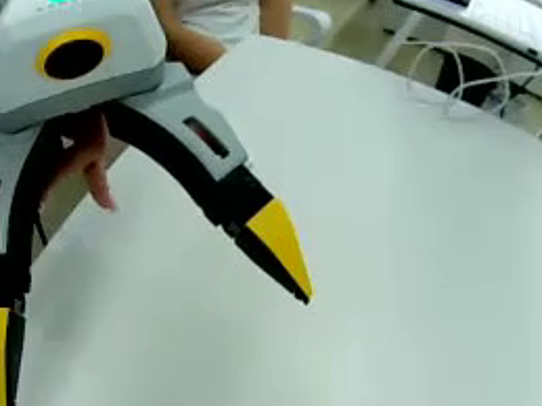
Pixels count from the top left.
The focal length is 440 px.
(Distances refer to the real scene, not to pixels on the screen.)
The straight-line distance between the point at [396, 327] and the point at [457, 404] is 7.1 centimetres.
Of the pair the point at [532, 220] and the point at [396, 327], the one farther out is the point at [532, 220].
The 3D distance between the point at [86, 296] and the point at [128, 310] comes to 3.5 centimetres.
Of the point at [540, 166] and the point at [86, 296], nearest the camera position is the point at [86, 296].
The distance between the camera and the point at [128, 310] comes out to 28.5 centimetres.
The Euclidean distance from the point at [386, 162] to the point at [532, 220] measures 17.0 centimetres.
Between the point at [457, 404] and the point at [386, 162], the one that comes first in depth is the point at [457, 404].
